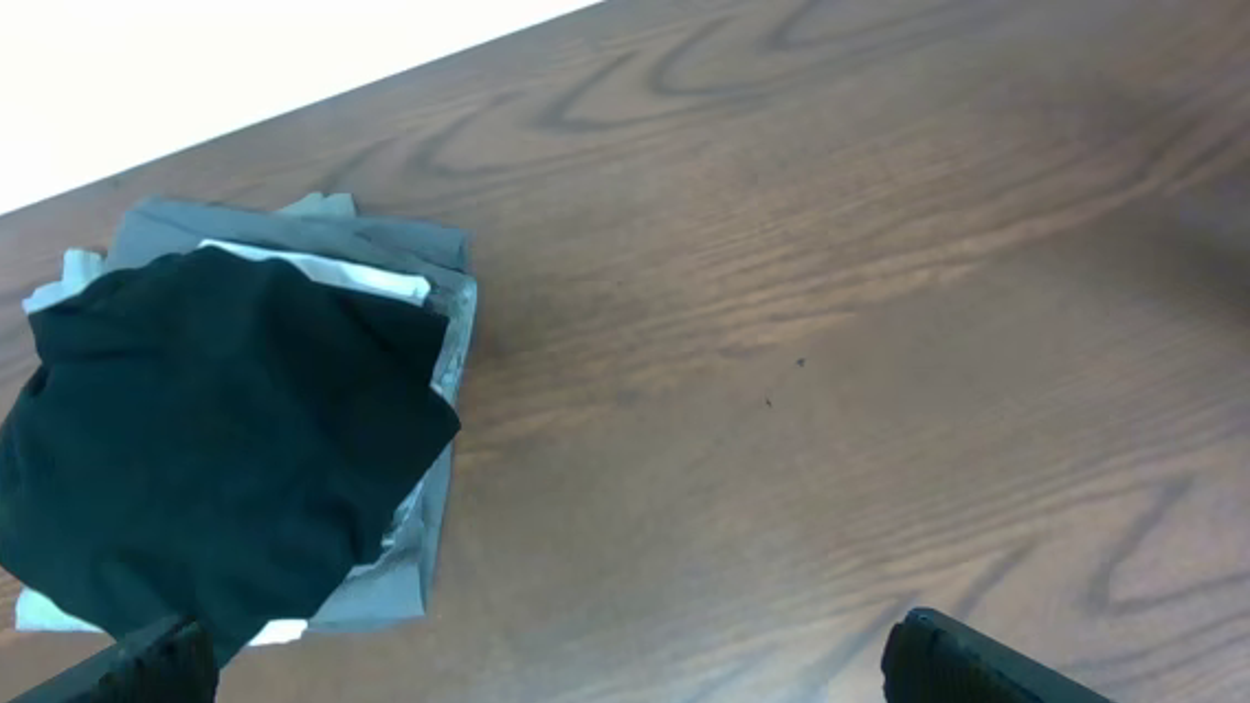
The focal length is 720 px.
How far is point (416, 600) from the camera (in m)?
0.40
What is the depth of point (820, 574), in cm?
44.6
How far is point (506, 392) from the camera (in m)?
0.50
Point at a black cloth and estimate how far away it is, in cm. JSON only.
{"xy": [227, 429], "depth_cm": 32.5}
